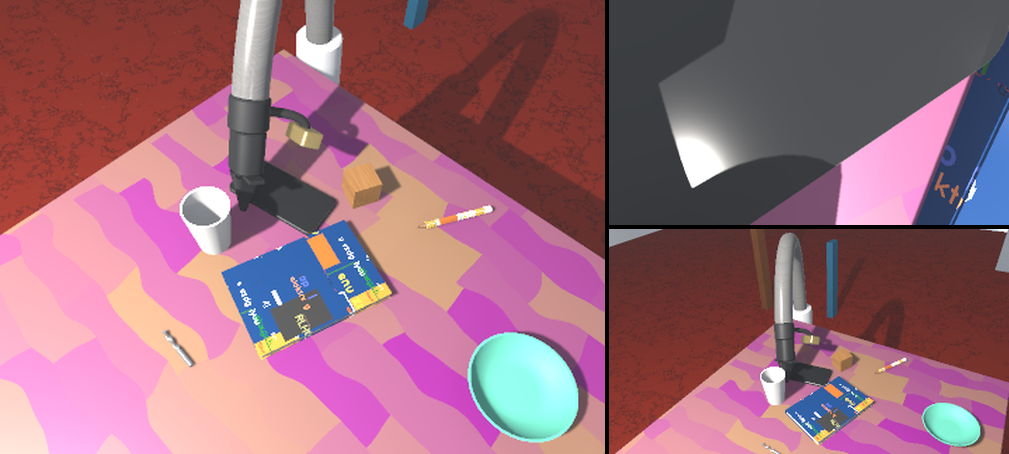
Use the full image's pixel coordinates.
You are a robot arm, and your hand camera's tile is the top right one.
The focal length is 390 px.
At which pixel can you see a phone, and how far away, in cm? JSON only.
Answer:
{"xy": [664, 97], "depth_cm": 7.3}

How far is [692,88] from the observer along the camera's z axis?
75 millimetres

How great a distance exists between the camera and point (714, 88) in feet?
0.254

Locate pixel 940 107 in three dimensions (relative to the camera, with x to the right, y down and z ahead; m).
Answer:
(0.042, -0.002, 0.133)

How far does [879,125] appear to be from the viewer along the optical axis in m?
0.109

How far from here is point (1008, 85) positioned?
123 mm

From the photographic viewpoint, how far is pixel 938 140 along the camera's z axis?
14.2 cm

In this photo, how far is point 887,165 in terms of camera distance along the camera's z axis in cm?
13.6

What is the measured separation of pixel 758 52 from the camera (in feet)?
0.257

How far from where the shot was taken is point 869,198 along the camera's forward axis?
14.1cm
